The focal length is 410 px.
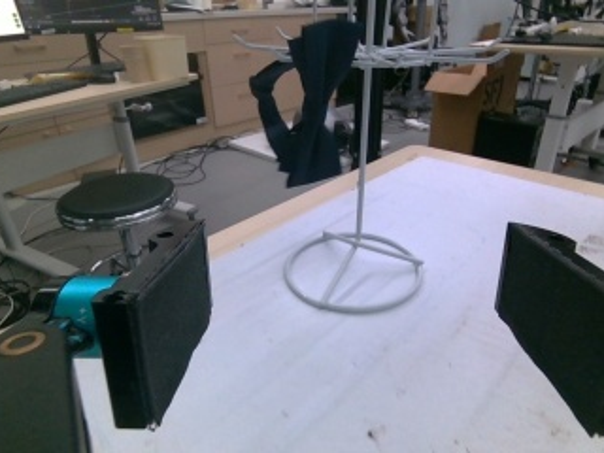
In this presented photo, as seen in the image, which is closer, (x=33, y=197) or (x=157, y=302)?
(x=157, y=302)

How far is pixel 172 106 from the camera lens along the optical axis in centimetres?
262.8

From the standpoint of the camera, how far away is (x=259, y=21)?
9.033 feet

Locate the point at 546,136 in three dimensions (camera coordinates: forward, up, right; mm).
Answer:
(1861, 417, 1135)

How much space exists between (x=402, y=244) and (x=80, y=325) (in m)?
0.41

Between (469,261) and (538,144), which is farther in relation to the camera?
(538,144)

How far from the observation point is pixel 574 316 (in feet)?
0.25

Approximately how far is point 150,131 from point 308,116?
8.235 ft

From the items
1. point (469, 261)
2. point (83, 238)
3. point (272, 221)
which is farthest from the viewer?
point (83, 238)

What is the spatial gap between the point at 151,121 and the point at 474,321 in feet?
8.41

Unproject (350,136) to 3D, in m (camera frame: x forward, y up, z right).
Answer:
(2.415, 0.529, 0.285)

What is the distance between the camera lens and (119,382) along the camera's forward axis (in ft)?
0.23

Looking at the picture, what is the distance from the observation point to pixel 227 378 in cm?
30.0

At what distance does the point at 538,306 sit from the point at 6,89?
62.91 inches

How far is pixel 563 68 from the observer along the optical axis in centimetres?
171.3

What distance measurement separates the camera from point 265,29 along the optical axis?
2.81 m

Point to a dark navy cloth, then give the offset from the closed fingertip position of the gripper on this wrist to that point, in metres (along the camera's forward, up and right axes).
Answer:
(310, 100), offset (0.165, 0.093, -0.007)

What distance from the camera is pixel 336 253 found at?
442 millimetres
